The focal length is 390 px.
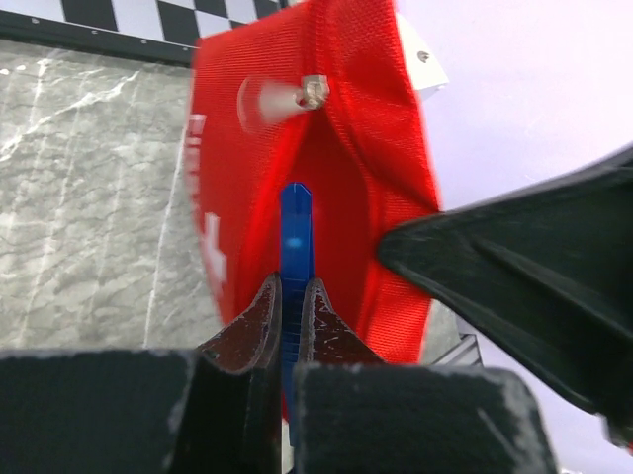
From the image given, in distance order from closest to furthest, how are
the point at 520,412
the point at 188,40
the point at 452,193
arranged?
the point at 520,412 → the point at 188,40 → the point at 452,193

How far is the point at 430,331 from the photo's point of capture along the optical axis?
22.36 inches

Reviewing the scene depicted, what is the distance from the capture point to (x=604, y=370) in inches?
4.10

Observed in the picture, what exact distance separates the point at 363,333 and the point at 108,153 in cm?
25.1

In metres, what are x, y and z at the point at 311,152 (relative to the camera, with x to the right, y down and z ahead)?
(-0.001, -0.031, 0.138)

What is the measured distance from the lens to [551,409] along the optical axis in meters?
0.59

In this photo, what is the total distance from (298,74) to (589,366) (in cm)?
12.2

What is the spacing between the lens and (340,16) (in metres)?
0.11

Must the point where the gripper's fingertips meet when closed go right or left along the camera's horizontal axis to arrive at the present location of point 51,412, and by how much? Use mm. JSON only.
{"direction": "left", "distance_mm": 16}

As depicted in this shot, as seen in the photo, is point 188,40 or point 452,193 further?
point 452,193

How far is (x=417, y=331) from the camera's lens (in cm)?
14.5

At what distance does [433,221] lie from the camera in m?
0.13

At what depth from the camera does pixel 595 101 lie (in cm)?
49.0

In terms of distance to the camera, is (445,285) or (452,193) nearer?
(445,285)

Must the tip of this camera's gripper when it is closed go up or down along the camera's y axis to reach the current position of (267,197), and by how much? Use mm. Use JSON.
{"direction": "up", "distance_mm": 33}

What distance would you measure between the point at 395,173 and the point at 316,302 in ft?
0.16

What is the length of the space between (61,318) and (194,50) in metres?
0.24

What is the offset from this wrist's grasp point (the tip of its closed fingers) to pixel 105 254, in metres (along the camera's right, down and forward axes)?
(-0.147, -0.007, 0.131)

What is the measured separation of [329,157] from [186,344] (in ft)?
0.78

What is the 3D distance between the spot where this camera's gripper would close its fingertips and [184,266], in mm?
200

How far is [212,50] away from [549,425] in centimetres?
70.1

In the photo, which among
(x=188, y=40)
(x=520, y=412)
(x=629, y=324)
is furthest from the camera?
(x=188, y=40)

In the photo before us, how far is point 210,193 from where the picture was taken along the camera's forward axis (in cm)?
15.9

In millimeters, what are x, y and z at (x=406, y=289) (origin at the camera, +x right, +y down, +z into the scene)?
(34, 19, 143)

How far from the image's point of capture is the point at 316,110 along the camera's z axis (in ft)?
0.40

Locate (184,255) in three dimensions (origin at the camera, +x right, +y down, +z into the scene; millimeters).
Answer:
(-109, 13, 322)

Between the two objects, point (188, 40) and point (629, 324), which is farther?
point (188, 40)
